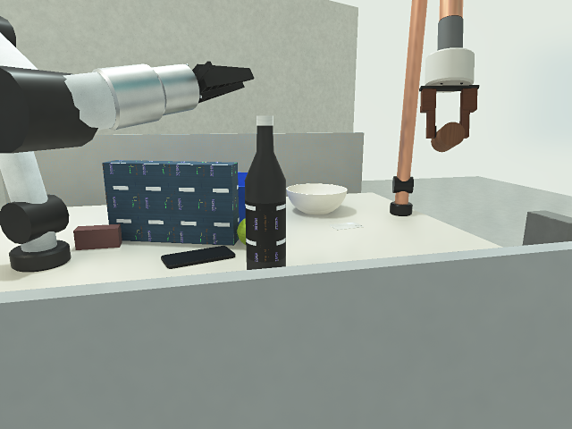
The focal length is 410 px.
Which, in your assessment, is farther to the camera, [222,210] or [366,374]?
[222,210]

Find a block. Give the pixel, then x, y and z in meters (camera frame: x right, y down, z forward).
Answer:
(97, 237), at (-0.431, 0.052, 0.932)

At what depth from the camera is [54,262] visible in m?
0.815

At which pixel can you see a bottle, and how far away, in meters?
(265, 203), 0.719 meters

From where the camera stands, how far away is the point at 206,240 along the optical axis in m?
0.969

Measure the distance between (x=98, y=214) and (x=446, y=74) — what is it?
1041 mm

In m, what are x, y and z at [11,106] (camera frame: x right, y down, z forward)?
(-0.257, -0.101, 0.380)

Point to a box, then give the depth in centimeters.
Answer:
[173,201], 95.6 centimeters

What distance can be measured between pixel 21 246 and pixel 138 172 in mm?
281

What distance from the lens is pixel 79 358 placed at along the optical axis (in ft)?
0.975

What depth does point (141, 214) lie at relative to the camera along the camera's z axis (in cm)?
97.4

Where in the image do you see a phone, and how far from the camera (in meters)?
[197,256], 0.864 meters

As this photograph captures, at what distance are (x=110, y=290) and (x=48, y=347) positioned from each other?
0.189 ft

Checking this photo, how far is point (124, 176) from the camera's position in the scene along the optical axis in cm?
95.6

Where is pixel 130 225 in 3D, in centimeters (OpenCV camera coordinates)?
(-37.8, 2.7, 98.5)

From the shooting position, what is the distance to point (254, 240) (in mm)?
741

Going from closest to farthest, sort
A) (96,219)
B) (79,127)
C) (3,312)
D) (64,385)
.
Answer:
(3,312), (64,385), (79,127), (96,219)

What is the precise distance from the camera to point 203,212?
95.3cm

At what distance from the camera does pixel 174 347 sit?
31.3 cm

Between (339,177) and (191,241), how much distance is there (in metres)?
0.885

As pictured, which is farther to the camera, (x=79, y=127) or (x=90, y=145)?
(x=90, y=145)
